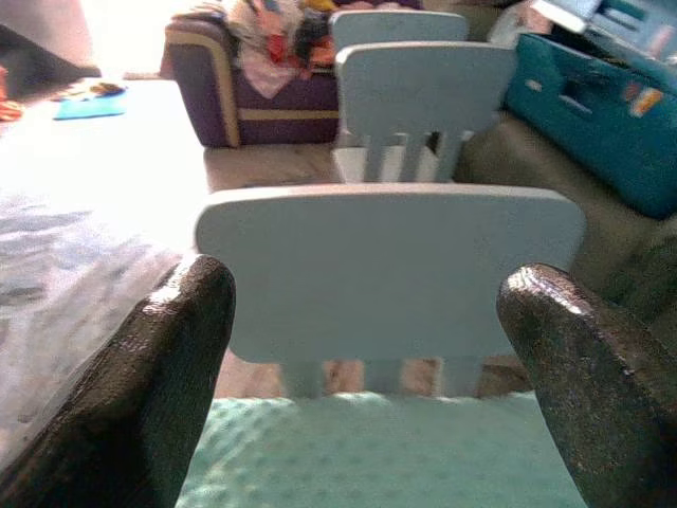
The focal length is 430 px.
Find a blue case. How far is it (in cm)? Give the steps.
Position in the image: (624, 110)
Endpoints: (572, 156), (638, 73)
Apparent span = √((638 - 572)² + (156 - 73)²) = 106 px
Real span ≈ 18.9 cm
Distance from the camera = focal length · real span / apparent span = 430 · 18.9 / 106 = 76.7 cm
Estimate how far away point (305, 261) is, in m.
0.407
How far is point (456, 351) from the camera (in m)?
0.481
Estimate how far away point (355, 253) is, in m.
0.408
